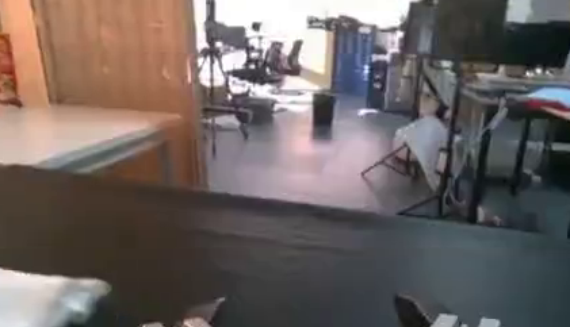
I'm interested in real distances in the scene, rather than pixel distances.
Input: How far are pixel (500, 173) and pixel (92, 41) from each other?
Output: 3.40 m
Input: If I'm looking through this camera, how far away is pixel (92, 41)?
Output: 1.51 m
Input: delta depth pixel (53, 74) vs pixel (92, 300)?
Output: 1.19 m
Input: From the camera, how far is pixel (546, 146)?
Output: 3.82 m
